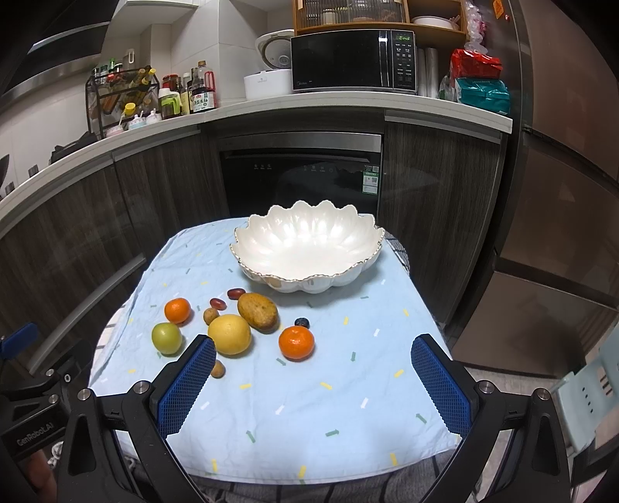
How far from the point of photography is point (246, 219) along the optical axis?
642mm

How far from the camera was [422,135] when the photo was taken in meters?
0.49

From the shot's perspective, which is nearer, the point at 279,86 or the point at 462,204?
the point at 462,204

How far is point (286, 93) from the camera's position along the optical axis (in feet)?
2.56

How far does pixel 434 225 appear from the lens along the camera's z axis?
0.61 m

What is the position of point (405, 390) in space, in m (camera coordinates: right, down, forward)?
(0.112, 0.150, 0.244)

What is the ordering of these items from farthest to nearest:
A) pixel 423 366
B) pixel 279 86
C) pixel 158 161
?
pixel 279 86 → pixel 158 161 → pixel 423 366

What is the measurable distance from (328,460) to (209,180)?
933 mm

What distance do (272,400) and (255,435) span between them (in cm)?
4.9

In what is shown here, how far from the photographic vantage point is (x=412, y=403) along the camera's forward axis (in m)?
0.23

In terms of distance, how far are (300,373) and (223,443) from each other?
132 millimetres

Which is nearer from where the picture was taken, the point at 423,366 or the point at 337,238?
the point at 423,366

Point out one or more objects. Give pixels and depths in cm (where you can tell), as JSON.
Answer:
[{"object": "yellow lemon", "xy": [229, 335], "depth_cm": 27.9}, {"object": "white scalloped bowl", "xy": [308, 250], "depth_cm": 49.6}, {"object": "light blue cloth", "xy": [310, 406], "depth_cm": 23.8}, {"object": "brownish mango", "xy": [257, 312], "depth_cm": 33.0}, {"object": "green apple", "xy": [166, 339], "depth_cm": 27.6}, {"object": "dark blueberry", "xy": [302, 322]}]

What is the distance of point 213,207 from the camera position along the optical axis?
89.1cm

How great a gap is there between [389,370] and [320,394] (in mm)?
92

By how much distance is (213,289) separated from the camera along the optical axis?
16.29 inches

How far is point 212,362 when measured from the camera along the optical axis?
10.3 cm

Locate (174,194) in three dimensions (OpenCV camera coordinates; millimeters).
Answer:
(-477, -246, 695)
